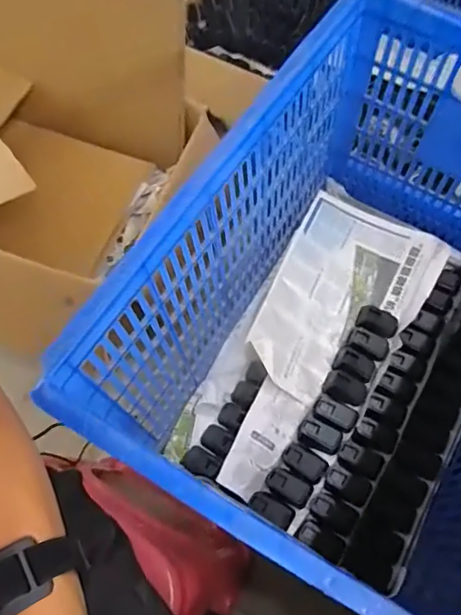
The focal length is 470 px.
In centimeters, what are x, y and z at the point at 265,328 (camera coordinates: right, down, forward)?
(6.1, 3.7, 75.8)

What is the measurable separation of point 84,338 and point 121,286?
0.061m

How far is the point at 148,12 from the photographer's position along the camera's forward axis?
0.869 meters

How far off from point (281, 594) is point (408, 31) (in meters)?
0.969

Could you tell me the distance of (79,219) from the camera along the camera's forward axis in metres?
1.098

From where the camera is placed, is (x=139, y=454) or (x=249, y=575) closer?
(x=139, y=454)

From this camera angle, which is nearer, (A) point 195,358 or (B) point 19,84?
(A) point 195,358

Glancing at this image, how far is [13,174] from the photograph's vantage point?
0.925m

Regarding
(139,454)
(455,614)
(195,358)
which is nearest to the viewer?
(139,454)

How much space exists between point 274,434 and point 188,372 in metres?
0.171

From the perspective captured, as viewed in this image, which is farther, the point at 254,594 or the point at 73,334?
the point at 254,594

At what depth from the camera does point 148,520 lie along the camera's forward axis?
22.95 inches

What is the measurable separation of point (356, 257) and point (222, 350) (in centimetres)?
30.0

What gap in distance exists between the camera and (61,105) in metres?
1.109

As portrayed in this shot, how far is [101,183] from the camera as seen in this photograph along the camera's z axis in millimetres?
1103

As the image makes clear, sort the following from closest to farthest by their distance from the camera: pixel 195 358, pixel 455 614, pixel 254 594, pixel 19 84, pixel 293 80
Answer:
pixel 455 614 → pixel 293 80 → pixel 195 358 → pixel 254 594 → pixel 19 84

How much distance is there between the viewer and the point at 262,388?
0.741 m

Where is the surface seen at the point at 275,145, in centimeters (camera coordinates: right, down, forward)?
(6.3, -20.6, 62.0)

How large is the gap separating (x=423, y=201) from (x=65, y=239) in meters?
0.768

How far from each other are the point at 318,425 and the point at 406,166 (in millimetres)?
472

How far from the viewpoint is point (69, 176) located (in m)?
1.119

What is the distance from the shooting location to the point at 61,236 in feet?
3.588

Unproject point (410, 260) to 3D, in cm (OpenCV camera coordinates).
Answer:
(33.1, -8.2, 82.9)
